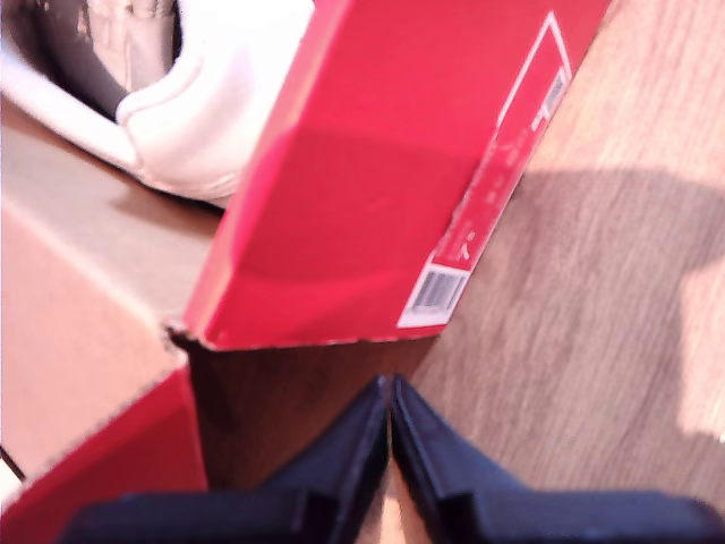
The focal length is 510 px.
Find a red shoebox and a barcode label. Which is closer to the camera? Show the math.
Red shoebox: pixel (414, 110), depth ≈ 9.0 cm
Barcode label: pixel (438, 286), depth ≈ 14.1 cm
Depths: 9.0 < 14.1
Answer: red shoebox
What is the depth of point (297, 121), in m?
0.07
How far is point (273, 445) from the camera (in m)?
0.21
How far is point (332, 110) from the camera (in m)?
0.07
